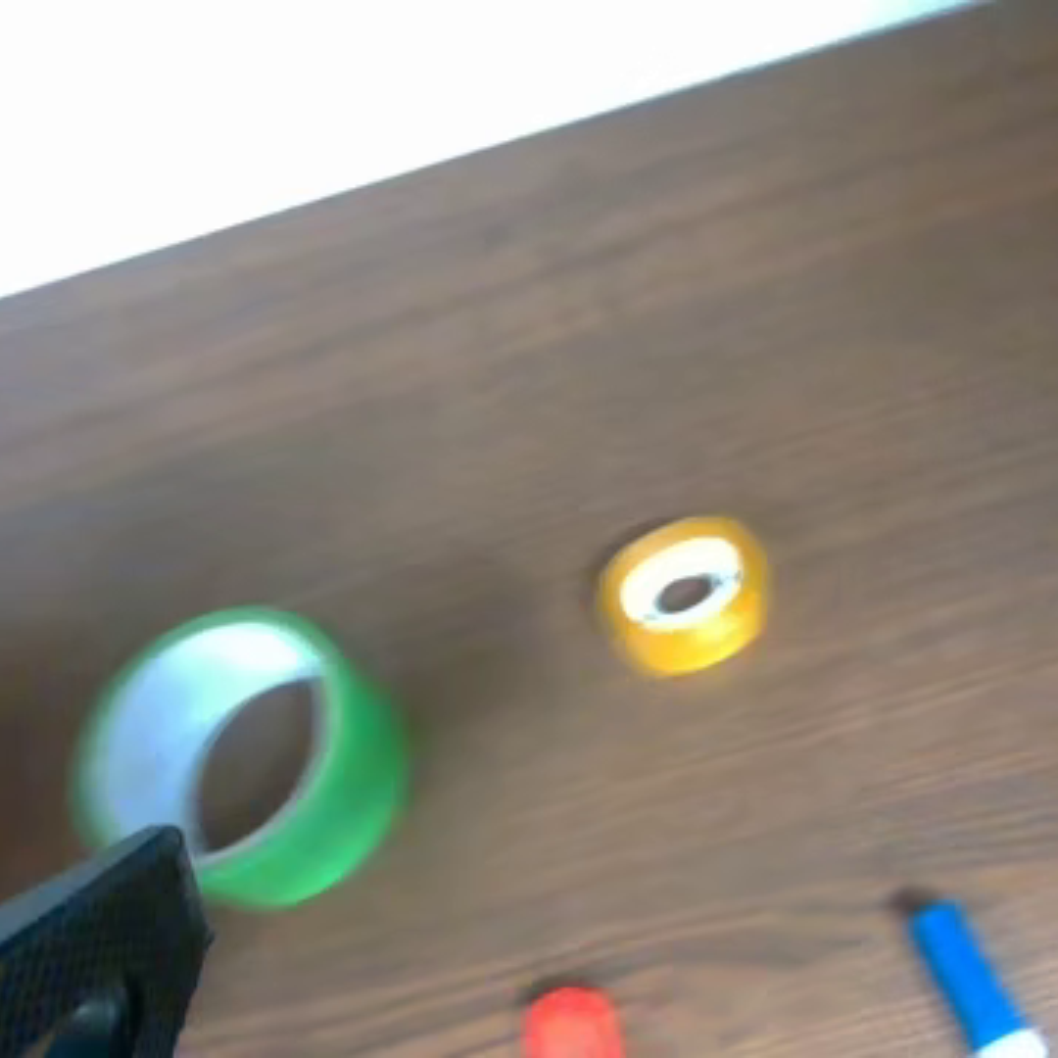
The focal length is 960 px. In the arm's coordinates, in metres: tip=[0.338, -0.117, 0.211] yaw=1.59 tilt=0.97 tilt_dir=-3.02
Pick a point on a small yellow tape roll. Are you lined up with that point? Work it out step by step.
Small yellow tape roll: pixel (689, 577)
Where the gripper would land if lowered vertically: (767, 1017)
Gap right in the image ≈ -0.022 m
Gap up in the image ≈ 0.148 m
Image right, in the arm's axes = (cos(yaw), sin(yaw)) = (cos(1.59), sin(1.59)) = (-0.019, 1.000)
Image up, in the arm's axes = (-sin(yaw), cos(yaw)) = (-1.000, -0.019)
Move = gap right × image right + gap up × image up = -0.022 × (-0.019, 1.000) + 0.148 × (-1.000, -0.019) = (-0.148, -0.025) m
New position = tip + move = (0.338, -0.117) + (-0.148, -0.025) = (0.190, -0.142) m
Length of the move = √((-0.148)² + (-0.025)²) = 0.150 m
Lined up (within 0.02 m)? 0.150 ≥ 0.02, so no
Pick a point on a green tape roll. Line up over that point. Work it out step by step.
Green tape roll: pixel (245, 650)
Where the gripper would land if lowered vertically: (767, 1017)
Gap right in the image ≈ -0.178 m
Gap up in the image ≈ 0.113 m
Image right, in the arm's axes = (cos(yaw), sin(yaw)) = (cos(1.59), sin(1.59)) = (-0.019, 1.000)
Image up, in the arm's axes = (-sin(yaw), cos(yaw)) = (-1.000, -0.019)
Move = gap right × image right + gap up × image up = -0.178 × (-0.019, 1.000) + 0.113 × (-1.000, -0.019) = (-0.110, -0.180) m
New position = tip + move = (0.338, -0.117) + (-0.110, -0.180) = (0.228, -0.297) m
Length of the move = √((-0.110)² + (-0.180)²) = 0.211 m
Lined up to begin with (within 0.02 m)? 0.211 ≥ 0.02, so no
